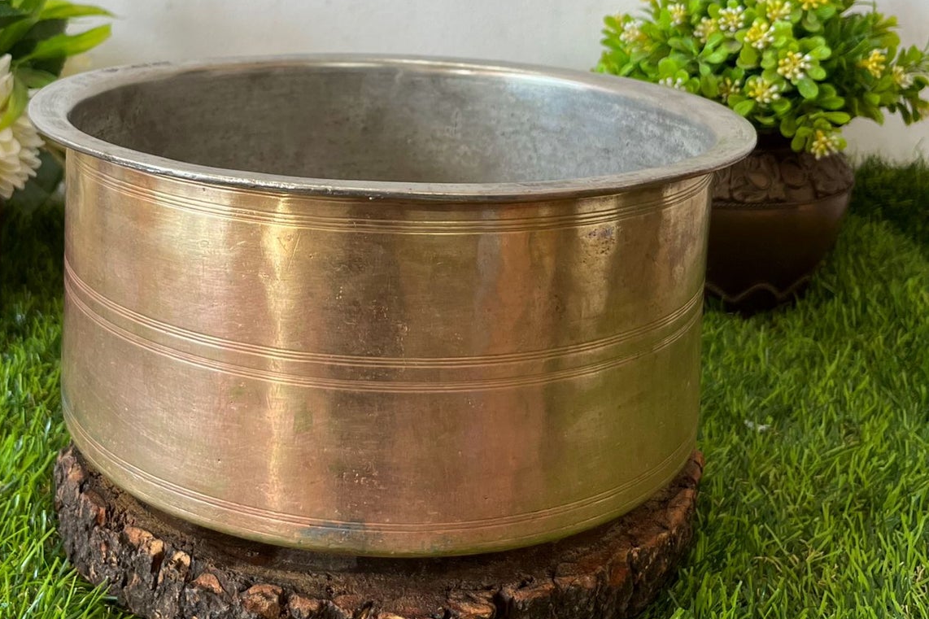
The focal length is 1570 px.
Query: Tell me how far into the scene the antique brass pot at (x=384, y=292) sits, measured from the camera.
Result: 21.6 inches
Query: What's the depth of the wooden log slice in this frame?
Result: 23.2 inches
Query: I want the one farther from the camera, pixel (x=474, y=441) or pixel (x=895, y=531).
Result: pixel (x=895, y=531)
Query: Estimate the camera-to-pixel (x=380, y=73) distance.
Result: 30.9 inches
